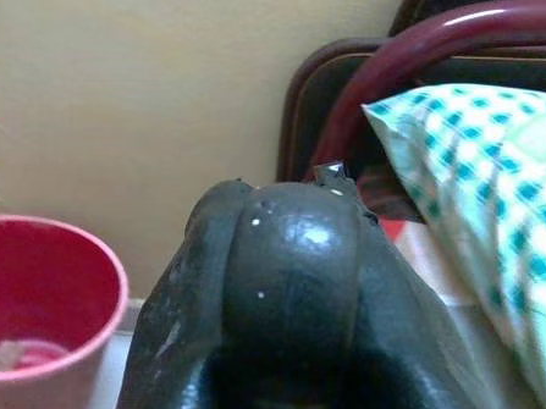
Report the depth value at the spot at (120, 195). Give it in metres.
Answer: 0.742 m
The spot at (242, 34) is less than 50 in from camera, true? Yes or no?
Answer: Yes
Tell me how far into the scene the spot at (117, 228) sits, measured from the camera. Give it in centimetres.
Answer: 78.2 cm
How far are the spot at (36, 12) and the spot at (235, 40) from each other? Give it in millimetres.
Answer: 243 mm
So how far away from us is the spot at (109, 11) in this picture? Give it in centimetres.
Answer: 56.8 cm
